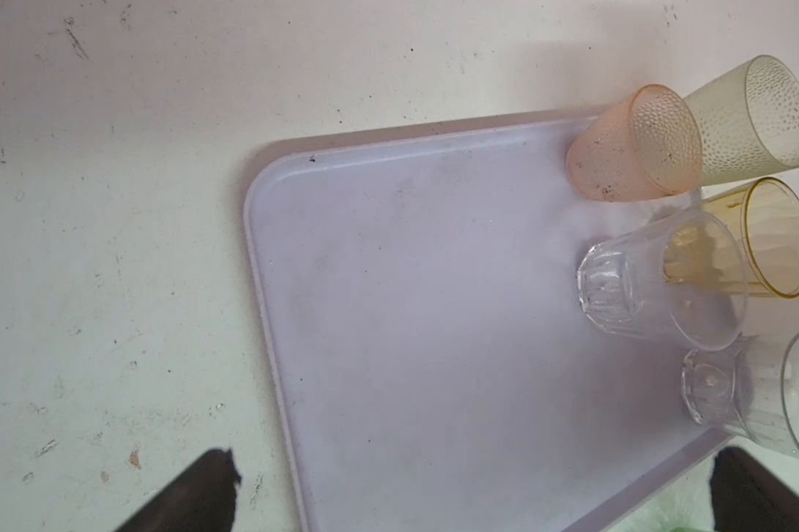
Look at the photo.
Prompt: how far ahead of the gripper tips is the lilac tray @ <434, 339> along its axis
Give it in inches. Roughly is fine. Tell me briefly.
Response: 7 in or so.

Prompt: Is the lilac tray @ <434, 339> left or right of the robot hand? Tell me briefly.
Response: My answer: left.

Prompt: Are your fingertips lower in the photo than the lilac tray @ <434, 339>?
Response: Yes.

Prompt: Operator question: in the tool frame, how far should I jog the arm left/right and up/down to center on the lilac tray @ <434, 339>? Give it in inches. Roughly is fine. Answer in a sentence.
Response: Move the gripper 1 in to the left and 5 in down.

